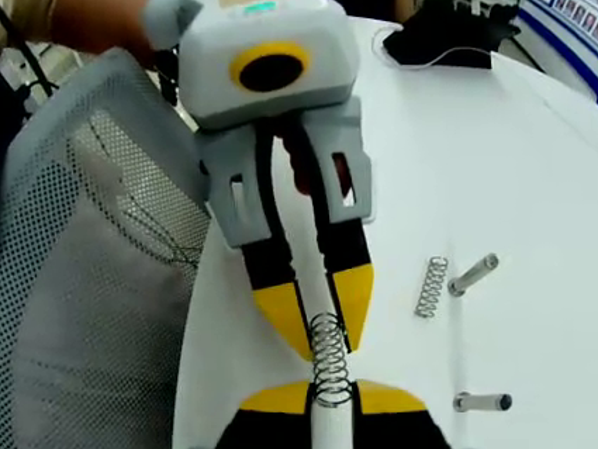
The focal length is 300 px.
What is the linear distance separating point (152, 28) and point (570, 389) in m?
0.40

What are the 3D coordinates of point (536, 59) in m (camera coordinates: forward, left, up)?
(2.108, -2.529, 1.915)

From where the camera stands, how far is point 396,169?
28.7 cm

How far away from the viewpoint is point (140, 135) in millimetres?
211

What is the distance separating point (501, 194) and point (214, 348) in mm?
323

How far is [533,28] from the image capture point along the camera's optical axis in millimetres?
2014

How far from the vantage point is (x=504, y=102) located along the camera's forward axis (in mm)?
378

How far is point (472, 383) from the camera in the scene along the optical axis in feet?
0.59

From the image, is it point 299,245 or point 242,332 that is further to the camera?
point 299,245

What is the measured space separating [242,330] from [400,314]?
0.396ft

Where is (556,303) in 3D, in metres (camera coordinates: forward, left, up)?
(0.206, -0.256, -0.076)

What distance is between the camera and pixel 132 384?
7.50 inches

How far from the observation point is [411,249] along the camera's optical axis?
0.788 feet

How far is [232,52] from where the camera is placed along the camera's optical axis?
0.08m

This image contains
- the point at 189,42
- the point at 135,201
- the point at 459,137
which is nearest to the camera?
the point at 189,42

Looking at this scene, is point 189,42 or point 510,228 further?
point 510,228

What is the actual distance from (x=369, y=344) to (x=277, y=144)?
213mm

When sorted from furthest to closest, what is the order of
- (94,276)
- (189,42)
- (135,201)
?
(135,201)
(94,276)
(189,42)

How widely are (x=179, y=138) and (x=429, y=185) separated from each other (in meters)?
0.24

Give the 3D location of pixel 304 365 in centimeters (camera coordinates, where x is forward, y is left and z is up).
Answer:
(19.5, -0.2, -10.0)

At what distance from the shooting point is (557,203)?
271 millimetres

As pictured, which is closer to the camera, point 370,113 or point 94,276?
point 94,276

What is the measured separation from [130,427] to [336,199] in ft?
0.78
